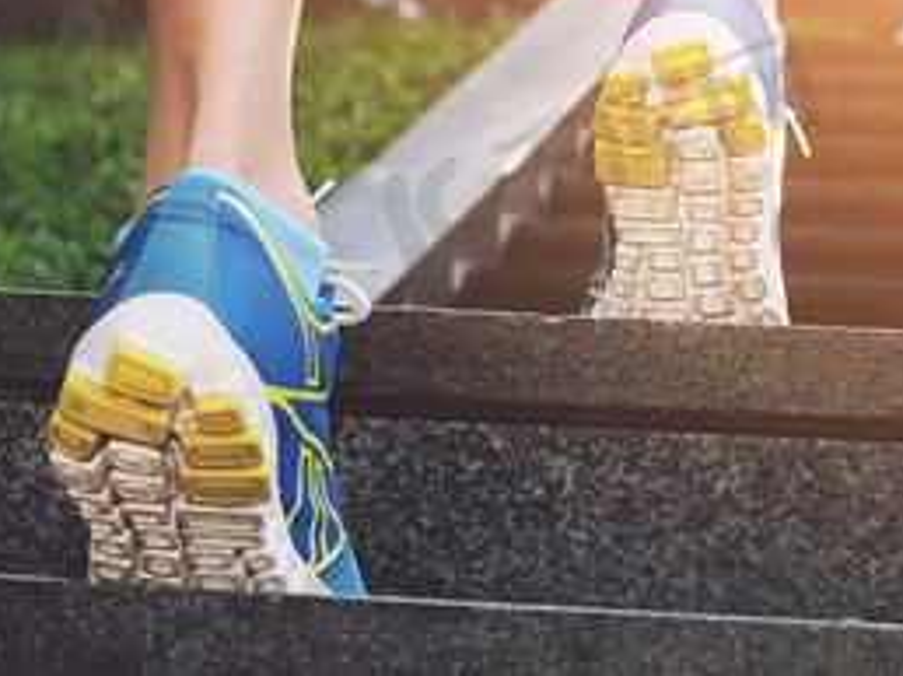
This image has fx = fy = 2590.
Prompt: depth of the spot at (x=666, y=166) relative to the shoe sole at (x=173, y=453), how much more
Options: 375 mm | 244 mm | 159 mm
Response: 159 mm

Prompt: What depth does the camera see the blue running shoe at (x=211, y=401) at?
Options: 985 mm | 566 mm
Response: 985 mm

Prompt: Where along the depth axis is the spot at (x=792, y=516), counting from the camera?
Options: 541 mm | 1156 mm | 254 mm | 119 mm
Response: 1156 mm

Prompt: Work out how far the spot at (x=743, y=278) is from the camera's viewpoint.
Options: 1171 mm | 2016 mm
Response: 1171 mm

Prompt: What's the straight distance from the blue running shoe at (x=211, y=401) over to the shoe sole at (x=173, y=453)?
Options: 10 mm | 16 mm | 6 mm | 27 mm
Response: 27 mm

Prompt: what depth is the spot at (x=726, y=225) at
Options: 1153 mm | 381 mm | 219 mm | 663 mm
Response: 1153 mm

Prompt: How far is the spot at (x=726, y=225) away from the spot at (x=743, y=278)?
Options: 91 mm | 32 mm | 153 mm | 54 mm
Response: 32 mm

